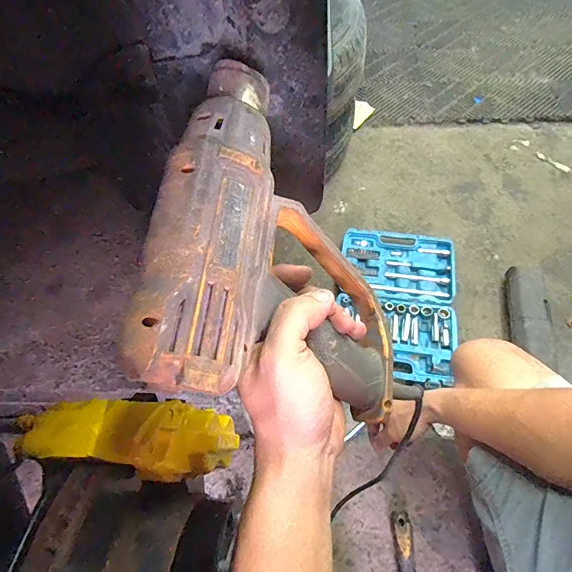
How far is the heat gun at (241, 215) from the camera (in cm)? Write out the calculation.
Edge pixels: (220, 60), (220, 395)
Physical size ≈ 24.3 cm
Size in pixels = 395 - 60 = 335 px
Focal length ≈ 400 px
Depth = focal length × physical size / size in pixels = 400 × 24.3 / 335 = 29.0 cm
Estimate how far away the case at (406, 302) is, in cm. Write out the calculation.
Edge pixels: (401, 233), (402, 382)
Physical size ≈ 35.7 cm
Size in pixels = √((402 - 401)² + (382 - 233)²) = 149 px
Depth = focal length × physical size / size in pixels = 400 × 35.7 / 149 = 95.8 cm
